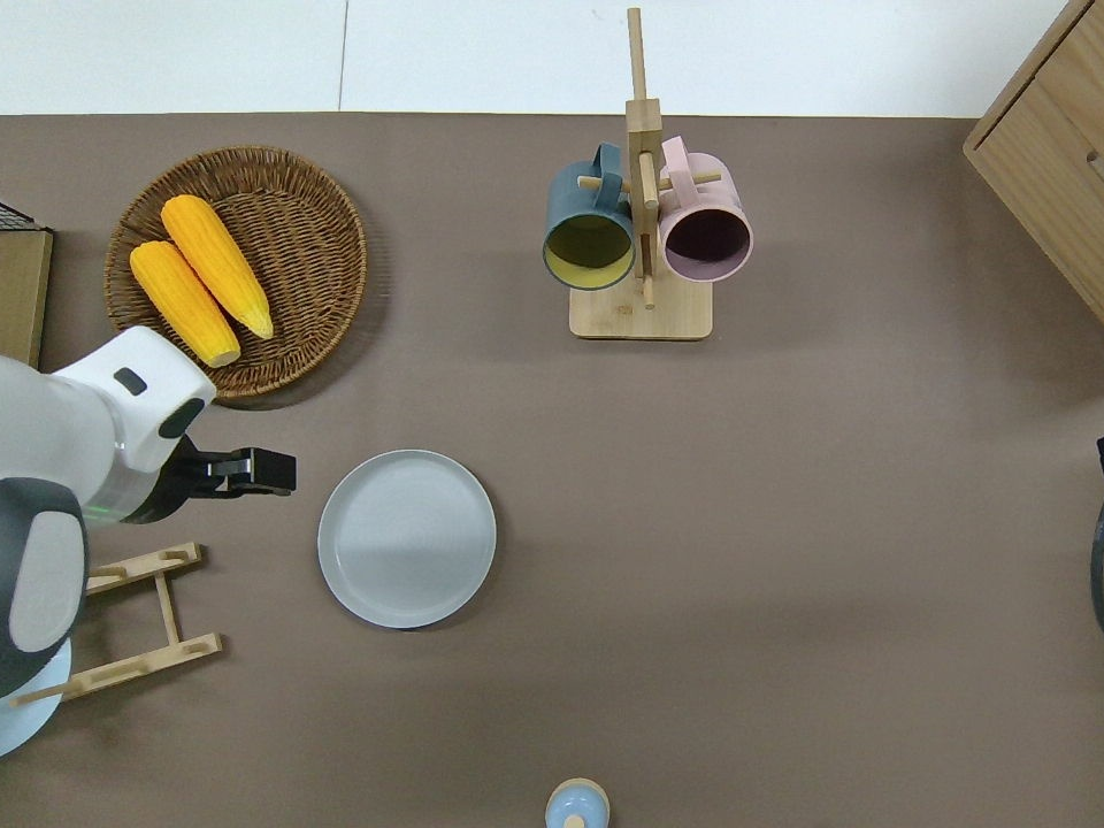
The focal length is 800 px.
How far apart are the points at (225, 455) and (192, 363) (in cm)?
12.5
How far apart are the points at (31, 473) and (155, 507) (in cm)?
13.6
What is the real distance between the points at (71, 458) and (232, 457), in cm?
18.1
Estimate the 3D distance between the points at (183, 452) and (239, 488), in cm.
7.3
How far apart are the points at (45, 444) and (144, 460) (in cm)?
7.7
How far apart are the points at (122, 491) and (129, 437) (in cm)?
3.4
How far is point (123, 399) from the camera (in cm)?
49.5
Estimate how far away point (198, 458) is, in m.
0.575
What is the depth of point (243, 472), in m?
0.588
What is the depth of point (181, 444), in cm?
55.9
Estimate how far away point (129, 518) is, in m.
0.541
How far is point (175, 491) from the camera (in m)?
0.549
